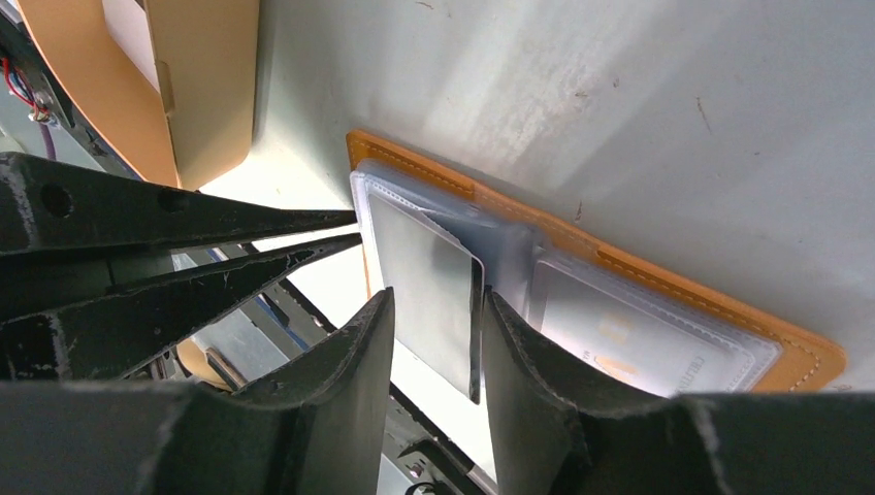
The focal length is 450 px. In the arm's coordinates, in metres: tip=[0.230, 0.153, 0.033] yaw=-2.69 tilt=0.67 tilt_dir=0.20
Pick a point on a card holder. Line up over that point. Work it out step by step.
Card holder: pixel (809, 361)
Going straight down, the gripper lands at: (452, 283)
Gap right in the picture ~ 0.096 m
Gap up in the picture ~ 0.022 m, after correcting for the viewing angle (in raw pixels, the point is below the landing spot)
Picture right, in the arm's axes = (cos(yaw), sin(yaw)) = (cos(-2.69), sin(-2.69)) = (-0.900, -0.436)
Picture up, in the arm's axes = (-sin(yaw), cos(yaw)) = (0.436, -0.900)
Move = gap right * picture right + gap up * picture up = 0.096 * (-0.900, -0.436) + 0.022 * (0.436, -0.900) = (-0.077, -0.062) m
Goal = tip + move = (0.230, 0.153) + (-0.077, -0.062) = (0.153, 0.091) m
Length of the move = sqrt((-0.077)**2 + (-0.062)**2) = 0.099 m
Lined up before the move (within 0.02 m)? 0.099 >= 0.02, so no
